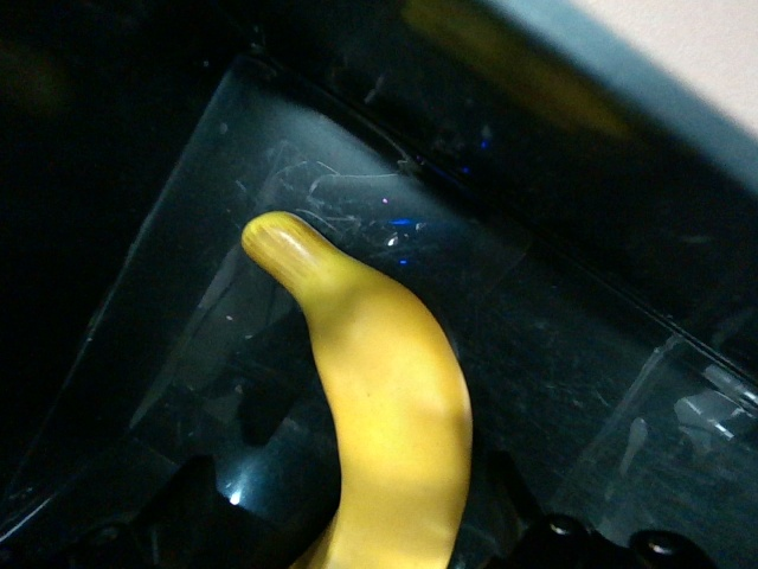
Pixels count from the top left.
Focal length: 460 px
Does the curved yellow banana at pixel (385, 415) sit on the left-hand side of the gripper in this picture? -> no
